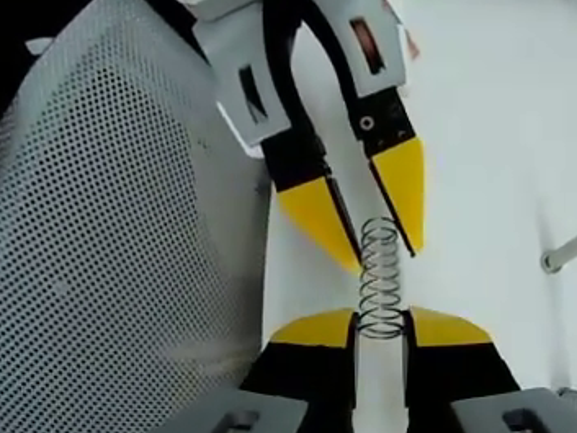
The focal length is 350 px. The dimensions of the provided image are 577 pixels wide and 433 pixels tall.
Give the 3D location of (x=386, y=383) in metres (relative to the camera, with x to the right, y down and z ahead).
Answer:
(0.053, 0.103, 0.189)

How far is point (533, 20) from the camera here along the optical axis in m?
0.259

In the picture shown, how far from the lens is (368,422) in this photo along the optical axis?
0.182 metres

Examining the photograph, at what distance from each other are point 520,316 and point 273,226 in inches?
6.98

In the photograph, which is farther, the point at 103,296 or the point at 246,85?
the point at 103,296

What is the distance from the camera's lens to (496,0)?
28.1 cm

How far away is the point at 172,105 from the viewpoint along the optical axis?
21.3cm

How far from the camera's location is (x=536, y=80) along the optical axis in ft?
0.763

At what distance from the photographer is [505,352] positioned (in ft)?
0.568

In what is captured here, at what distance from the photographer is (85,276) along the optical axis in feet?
0.547

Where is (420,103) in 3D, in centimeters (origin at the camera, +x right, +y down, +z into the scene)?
(10.5, -9.0, 25.4)

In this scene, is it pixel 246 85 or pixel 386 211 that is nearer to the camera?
pixel 246 85

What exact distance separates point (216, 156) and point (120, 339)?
0.142 m

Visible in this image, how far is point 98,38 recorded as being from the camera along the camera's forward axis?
160 millimetres

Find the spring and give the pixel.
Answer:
[384, 276]

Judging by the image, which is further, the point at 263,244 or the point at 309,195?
the point at 263,244

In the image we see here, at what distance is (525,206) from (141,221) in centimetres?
25.3

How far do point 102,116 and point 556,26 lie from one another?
1.395 ft
